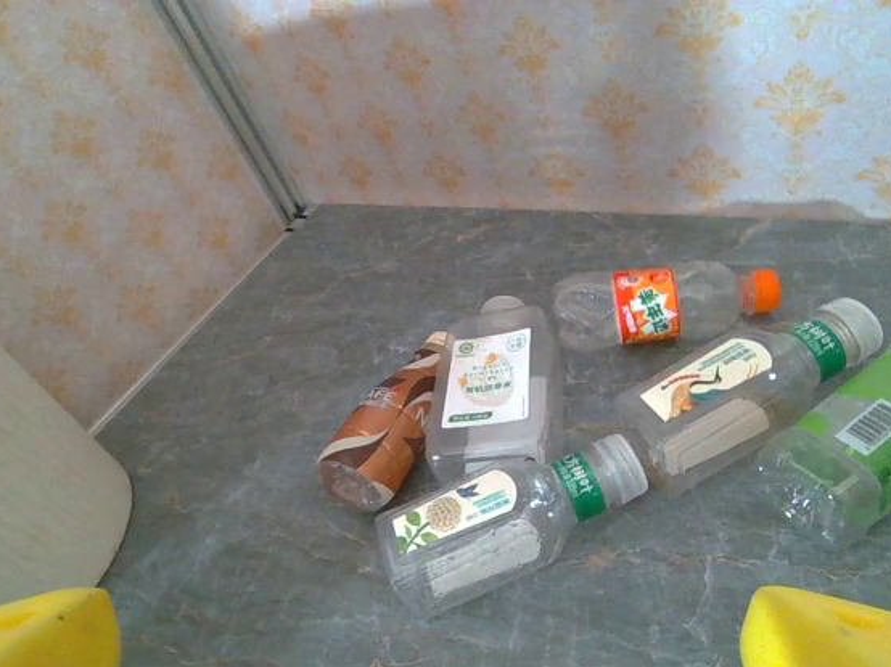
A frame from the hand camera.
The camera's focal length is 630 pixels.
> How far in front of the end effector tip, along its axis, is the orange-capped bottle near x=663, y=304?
Looks like 351 mm.
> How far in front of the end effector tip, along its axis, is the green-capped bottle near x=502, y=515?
Looks like 221 mm.
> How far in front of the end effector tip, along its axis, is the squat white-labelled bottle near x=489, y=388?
Looks like 323 mm.
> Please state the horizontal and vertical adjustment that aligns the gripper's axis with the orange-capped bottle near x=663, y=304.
To line the gripper up with the orange-capped bottle near x=663, y=304 in its own frame, it should move 165 mm to the right and 72 mm down.
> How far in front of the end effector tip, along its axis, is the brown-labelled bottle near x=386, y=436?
Looks like 311 mm.
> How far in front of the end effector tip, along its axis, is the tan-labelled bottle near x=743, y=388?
Looks like 251 mm.
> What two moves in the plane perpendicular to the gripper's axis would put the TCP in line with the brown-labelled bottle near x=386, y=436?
To center the brown-labelled bottle near x=386, y=436 on the tool axis, the gripper moves 29 mm to the left and 156 mm down.
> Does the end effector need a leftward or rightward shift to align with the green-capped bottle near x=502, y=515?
Right, I think.
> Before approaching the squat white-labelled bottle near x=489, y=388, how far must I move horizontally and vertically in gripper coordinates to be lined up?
You'd move 42 mm to the right and 124 mm down.
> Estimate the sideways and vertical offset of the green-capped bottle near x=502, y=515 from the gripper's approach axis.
Aligning the claw with the green-capped bottle near x=502, y=515 in the gripper's frame takes 42 mm to the right and 154 mm down.
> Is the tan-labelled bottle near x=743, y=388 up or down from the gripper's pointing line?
To aim directly at the tan-labelled bottle near x=743, y=388, the end effector must shift, in its own frame, down.
